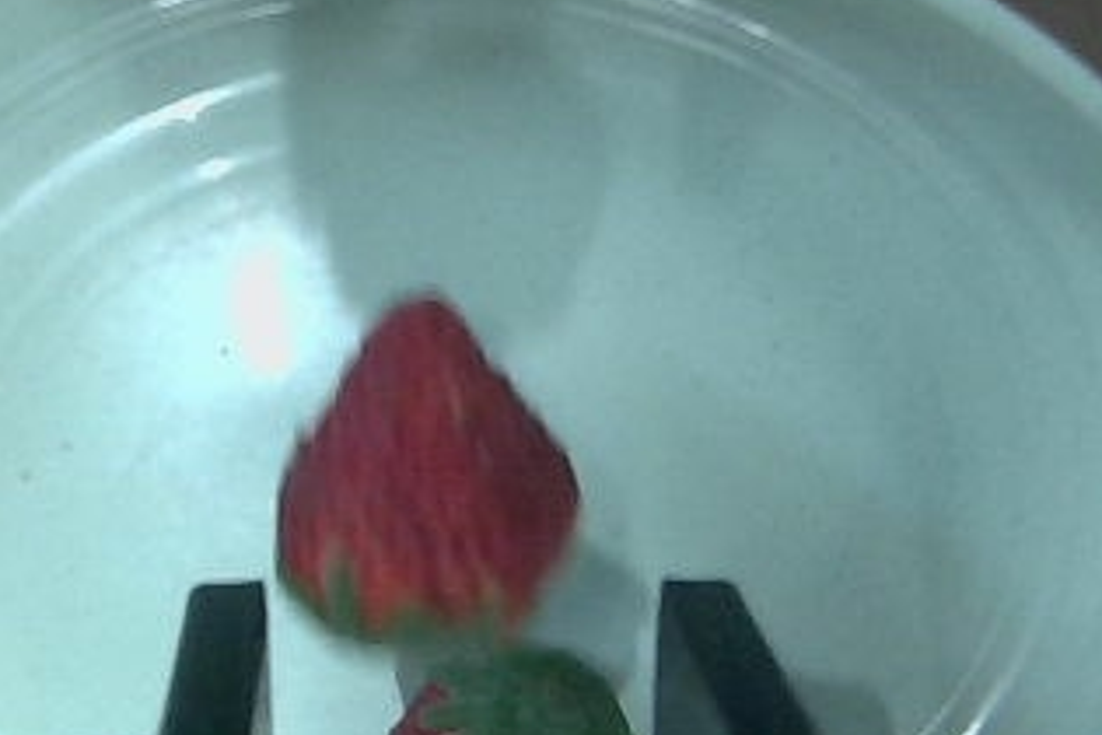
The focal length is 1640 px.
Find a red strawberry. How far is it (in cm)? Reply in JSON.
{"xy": [432, 498], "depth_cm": 17.0}
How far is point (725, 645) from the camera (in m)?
0.138
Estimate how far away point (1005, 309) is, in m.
0.180
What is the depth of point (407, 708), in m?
0.205
